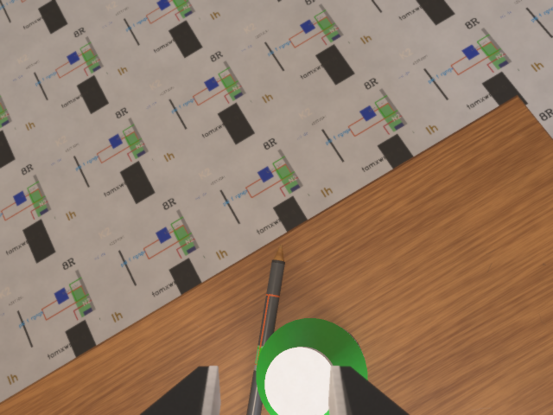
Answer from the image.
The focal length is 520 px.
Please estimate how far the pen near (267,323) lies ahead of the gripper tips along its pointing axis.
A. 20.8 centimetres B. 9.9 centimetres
A. 20.8 centimetres
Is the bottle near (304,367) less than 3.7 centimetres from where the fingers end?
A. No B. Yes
A. No
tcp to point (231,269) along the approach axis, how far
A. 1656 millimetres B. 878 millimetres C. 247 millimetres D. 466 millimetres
C. 247 millimetres
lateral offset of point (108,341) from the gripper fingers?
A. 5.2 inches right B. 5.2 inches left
B. 5.2 inches left
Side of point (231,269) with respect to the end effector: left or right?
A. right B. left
B. left
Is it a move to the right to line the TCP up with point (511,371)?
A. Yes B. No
A. Yes
